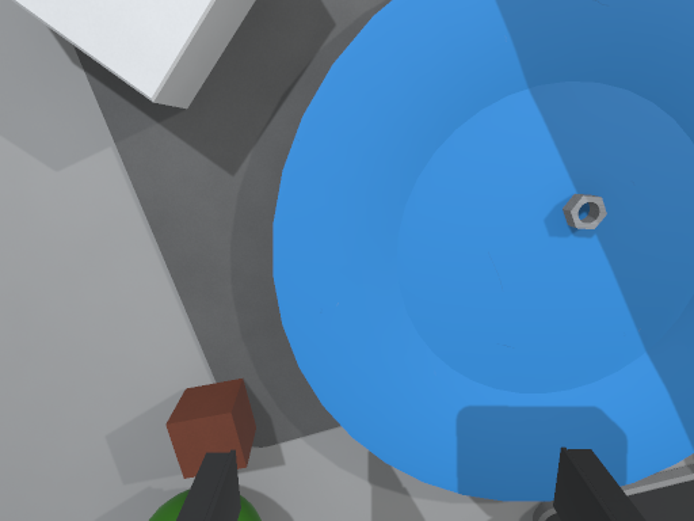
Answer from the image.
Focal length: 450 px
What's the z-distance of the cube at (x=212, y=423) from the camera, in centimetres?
Looking through the camera, the cube at (x=212, y=423) is about 17.7 centimetres away.
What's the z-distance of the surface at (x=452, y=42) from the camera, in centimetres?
Looking through the camera, the surface at (x=452, y=42) is about 15.7 centimetres away.
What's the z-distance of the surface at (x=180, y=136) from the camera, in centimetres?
Looking through the camera, the surface at (x=180, y=136) is about 17.3 centimetres away.
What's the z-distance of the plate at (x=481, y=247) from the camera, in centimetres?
Looking through the camera, the plate at (x=481, y=247) is about 18.5 centimetres away.
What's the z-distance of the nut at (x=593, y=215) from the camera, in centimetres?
Looking through the camera, the nut at (x=593, y=215) is about 18.0 centimetres away.
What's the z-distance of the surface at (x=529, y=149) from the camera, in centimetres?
Looking through the camera, the surface at (x=529, y=149) is about 17.6 centimetres away.
